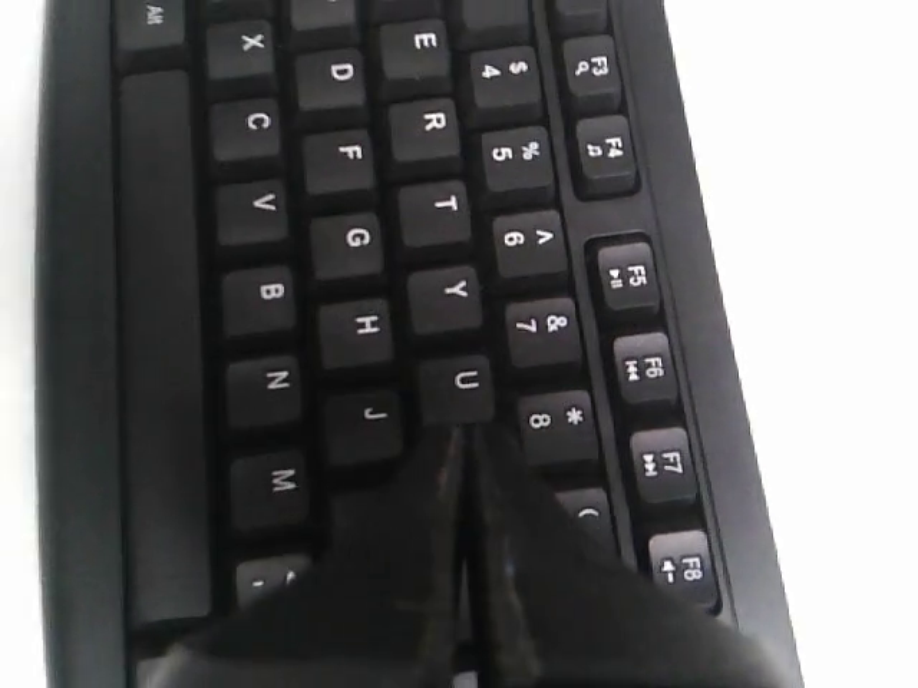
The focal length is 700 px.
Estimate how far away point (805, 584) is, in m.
0.151
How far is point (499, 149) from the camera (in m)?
0.151
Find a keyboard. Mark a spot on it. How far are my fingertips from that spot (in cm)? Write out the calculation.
Where the fingertips would meet: pixel (467, 515), depth ≈ 12.0 cm
Keyboard: pixel (346, 225), depth ≈ 14.8 cm
Forward = object depth − fingertip depth = 14.8 − 12.0 = 2.8 cm
Right of the fingertips ≈ -2.5 cm
Down from the fingertips ≈ -5.3 cm
Straight-line distance = √(forward² + right² + down²) = √(2.8² + (-2.5)² + (-5.3)²) = 6.5 cm
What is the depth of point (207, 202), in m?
0.151
